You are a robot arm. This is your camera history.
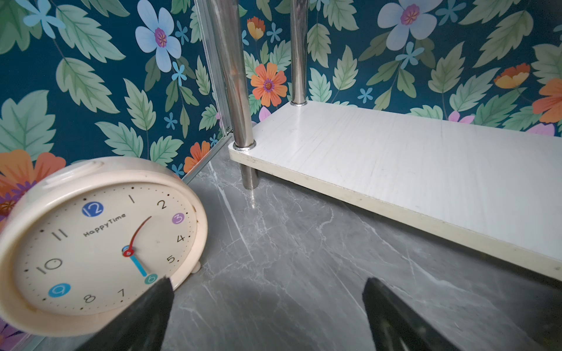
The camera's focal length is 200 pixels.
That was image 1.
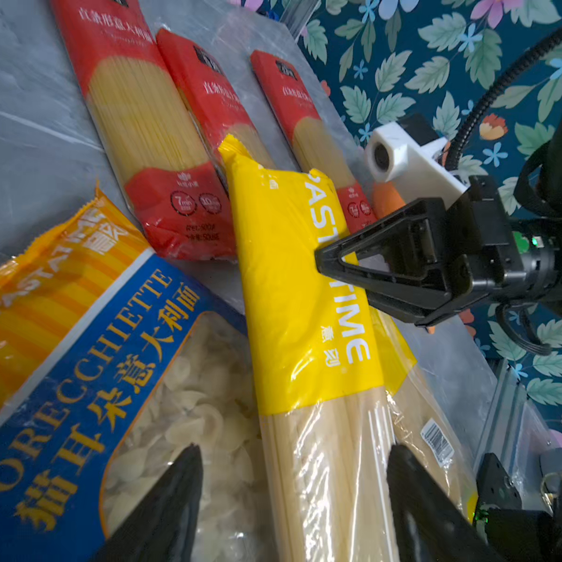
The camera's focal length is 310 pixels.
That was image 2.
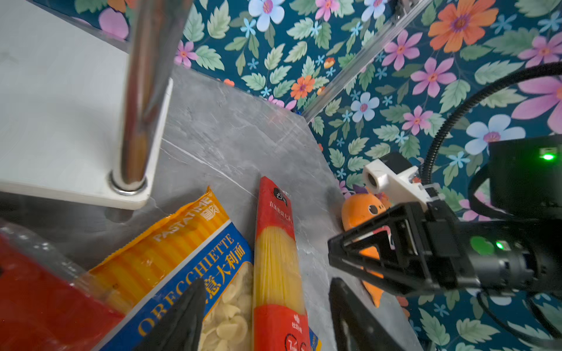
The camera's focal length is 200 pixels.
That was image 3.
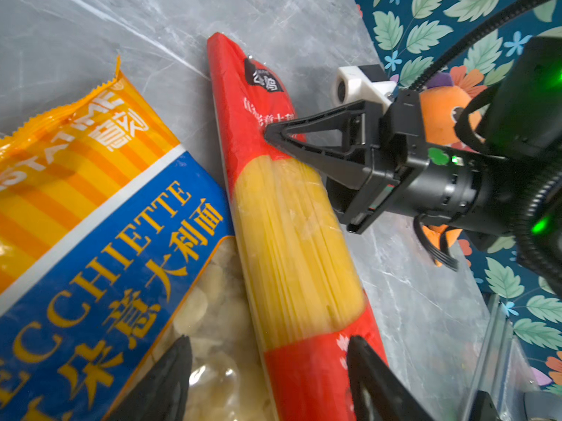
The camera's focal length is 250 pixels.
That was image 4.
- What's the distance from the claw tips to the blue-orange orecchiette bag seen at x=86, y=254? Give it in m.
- 0.078 meters
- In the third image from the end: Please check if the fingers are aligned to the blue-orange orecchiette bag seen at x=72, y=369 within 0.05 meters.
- no
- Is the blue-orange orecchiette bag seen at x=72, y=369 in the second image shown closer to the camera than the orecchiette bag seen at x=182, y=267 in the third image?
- yes
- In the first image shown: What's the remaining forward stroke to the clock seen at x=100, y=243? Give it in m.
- 0.044 meters
